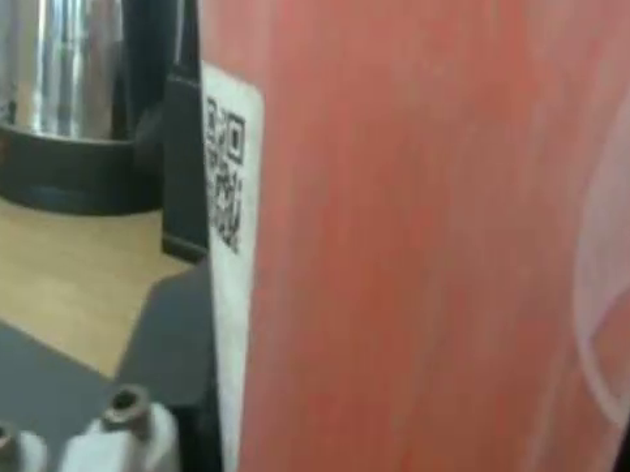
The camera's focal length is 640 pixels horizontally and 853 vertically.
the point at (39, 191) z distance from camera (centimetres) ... 47.8
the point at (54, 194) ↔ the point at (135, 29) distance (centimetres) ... 11.0
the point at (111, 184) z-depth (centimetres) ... 48.4
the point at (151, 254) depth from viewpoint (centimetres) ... 43.4
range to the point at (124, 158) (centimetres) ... 48.4
